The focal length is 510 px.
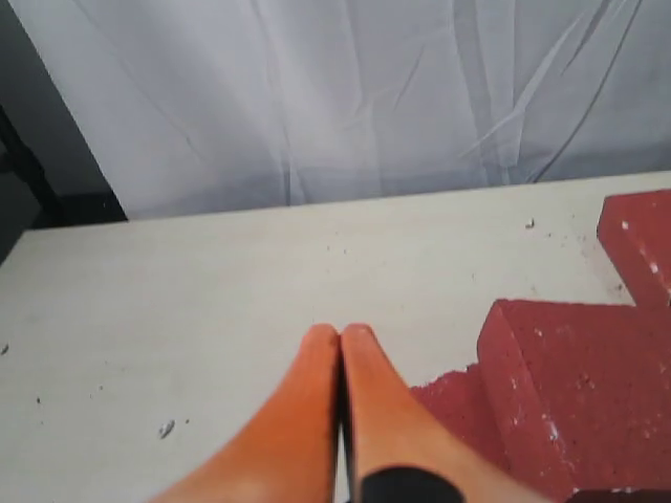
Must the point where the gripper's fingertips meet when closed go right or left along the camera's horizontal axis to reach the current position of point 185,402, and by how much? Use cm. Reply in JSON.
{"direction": "left", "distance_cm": 12.2}

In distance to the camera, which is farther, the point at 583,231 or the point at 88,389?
the point at 583,231

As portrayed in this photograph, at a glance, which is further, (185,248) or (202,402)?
(185,248)

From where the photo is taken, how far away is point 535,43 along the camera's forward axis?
0.50 metres

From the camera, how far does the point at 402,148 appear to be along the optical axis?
571 mm

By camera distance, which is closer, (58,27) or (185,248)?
(58,27)

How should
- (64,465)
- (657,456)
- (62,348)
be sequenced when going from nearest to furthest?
(657,456), (64,465), (62,348)

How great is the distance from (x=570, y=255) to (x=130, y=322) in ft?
1.37

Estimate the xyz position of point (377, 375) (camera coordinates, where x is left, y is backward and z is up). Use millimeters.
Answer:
(-8, -91, -26)

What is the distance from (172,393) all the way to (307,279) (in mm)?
157

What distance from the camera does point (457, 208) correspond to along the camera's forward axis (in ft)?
1.82

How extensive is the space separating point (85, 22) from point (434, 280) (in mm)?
403

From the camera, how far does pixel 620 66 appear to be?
50.9cm

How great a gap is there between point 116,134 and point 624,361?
0.51 metres

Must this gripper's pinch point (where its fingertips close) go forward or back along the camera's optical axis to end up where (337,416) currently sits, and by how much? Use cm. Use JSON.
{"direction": "back", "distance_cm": 2.7}

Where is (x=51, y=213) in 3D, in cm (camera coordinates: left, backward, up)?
(35.9, -66.3, 1.9)

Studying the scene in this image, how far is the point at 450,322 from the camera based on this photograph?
17.53 inches

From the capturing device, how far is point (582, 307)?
32.4 centimetres

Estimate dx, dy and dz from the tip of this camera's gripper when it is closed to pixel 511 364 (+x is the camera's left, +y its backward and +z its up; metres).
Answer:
(-0.100, -0.179, -0.046)

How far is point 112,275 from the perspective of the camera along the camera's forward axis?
545mm

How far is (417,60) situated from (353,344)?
45.1cm

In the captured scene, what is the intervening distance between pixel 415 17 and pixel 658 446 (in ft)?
1.26

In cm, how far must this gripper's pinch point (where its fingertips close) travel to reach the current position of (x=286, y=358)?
33.1

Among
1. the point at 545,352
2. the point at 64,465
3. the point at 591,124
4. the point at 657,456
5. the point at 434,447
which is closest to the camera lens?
the point at 434,447

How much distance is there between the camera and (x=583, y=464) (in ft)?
0.79

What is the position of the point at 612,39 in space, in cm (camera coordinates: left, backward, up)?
(-26.3, -49.1, 17.8)

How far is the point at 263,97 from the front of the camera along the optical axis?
20.97 inches
